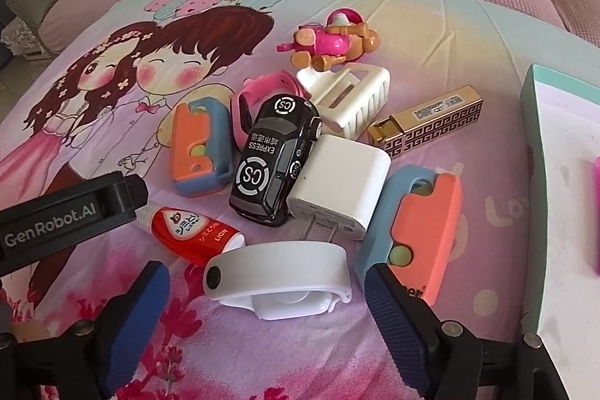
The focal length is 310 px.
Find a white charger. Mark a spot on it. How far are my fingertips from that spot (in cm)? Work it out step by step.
Where the fingertips would meet: pixel (267, 267), depth ≈ 12.9 cm
White charger: pixel (338, 186), depth ≈ 14.5 cm
Forward = object depth − fingertip depth = 14.5 − 12.9 = 1.6 cm
Right of the fingertips ≈ 3.4 cm
Down from the fingertips ≈ -3.4 cm
Straight-line distance = √(forward² + right² + down²) = √(1.6² + 3.4² + (-3.4)²) = 5.1 cm
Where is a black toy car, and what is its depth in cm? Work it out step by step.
Location: (288, 125)
Edges: (246, 217), (294, 96)
Span in pixels = √((294 − 246)² + (217 − 96)²) = 130 px
True span ≈ 7.1 cm
Distance from the camera = focal length × true span ÷ span in pixels = 310 × 7.1 ÷ 130 = 16.9 cm
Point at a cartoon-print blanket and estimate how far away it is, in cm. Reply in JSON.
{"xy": [232, 395], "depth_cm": 12.3}
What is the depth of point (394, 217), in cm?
13.7
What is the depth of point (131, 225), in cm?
19.0
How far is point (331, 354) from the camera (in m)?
0.125
